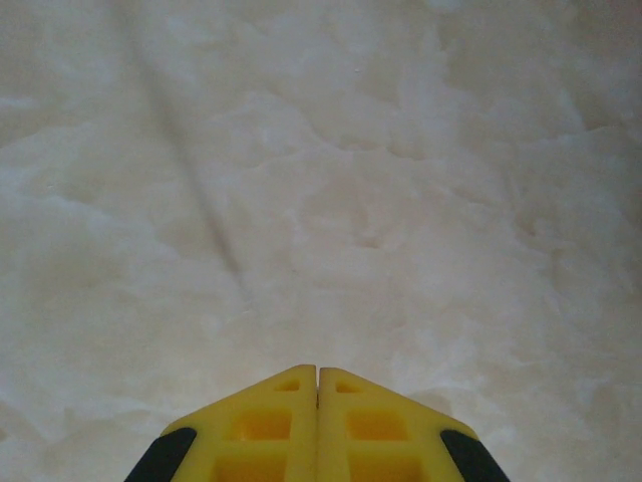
Along the optical axis, point (373, 110) is offset behind point (207, 282) by 0.031 meters.
From point (373, 110) to point (329, 340) it is 0.102 meters.
A straight line from point (207, 282) to point (633, 189) would be 0.236 meters long.
Depth-wise, of point (329, 340) and point (633, 189), the nearer is point (329, 340).
